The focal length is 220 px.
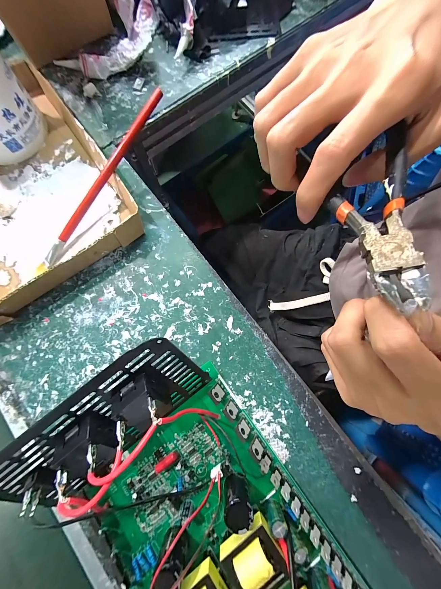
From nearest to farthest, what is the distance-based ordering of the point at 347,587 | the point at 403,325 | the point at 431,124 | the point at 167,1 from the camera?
the point at 403,325 → the point at 431,124 → the point at 347,587 → the point at 167,1

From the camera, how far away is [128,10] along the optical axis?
0.326m

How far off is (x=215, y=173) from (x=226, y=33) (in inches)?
21.05

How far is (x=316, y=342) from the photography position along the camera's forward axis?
16.37 inches

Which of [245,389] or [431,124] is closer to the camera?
[431,124]

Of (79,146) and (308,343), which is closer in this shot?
(79,146)

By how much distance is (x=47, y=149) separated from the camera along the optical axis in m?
0.311

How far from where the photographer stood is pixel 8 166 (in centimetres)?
30.1

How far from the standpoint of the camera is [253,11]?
1.120 ft

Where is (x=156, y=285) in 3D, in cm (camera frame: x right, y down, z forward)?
(-7.9, -1.2, 27.1)

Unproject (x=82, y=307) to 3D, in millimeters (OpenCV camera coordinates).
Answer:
(-167, 16, 264)

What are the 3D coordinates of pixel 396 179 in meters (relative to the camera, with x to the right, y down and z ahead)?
(0.093, -0.061, 0.115)

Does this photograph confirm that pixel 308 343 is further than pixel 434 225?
Yes

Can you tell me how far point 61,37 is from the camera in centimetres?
30.4

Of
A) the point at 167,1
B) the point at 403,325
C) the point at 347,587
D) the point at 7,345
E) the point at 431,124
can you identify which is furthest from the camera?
the point at 167,1

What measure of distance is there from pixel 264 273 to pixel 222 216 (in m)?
0.465

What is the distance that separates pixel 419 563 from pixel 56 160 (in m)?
0.624

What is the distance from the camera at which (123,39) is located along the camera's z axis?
0.338m

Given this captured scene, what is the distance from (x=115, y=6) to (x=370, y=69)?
0.457 m

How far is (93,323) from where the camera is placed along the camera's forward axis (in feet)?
0.856

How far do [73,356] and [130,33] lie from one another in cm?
47.7

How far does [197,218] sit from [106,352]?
0.704 metres

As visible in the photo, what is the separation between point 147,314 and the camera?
263mm
